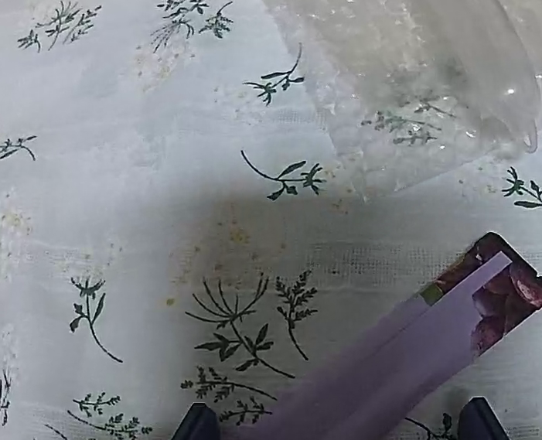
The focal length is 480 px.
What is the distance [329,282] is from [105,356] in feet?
0.230

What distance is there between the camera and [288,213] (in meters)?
0.143

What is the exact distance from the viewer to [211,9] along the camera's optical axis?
190 mm

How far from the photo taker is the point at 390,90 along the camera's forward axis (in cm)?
15.8

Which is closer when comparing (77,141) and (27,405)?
(27,405)

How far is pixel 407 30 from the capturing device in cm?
17.0

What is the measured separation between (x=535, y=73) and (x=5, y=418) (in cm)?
22.3

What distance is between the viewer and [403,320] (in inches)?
4.89

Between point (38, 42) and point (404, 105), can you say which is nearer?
point (404, 105)

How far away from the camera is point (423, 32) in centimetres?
16.9

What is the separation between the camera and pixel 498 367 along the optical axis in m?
0.115

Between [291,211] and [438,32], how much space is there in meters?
0.095

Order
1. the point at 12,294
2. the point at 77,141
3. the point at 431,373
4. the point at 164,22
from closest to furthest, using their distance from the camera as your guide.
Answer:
the point at 431,373 < the point at 12,294 < the point at 77,141 < the point at 164,22

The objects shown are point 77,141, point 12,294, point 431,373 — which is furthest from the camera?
point 77,141

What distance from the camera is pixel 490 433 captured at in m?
0.085

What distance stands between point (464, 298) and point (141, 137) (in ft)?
0.394

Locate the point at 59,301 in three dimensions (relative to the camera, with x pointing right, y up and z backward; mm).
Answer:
(-69, -24, -142)

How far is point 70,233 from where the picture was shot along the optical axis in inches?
6.01

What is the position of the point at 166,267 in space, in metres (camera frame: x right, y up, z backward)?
(-0.032, -0.014, -0.142)

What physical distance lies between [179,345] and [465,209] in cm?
9.3

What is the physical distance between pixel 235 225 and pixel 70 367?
0.221 ft

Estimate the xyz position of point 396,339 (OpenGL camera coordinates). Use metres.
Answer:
(0.034, -0.032, -0.122)

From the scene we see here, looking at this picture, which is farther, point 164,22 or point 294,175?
point 164,22
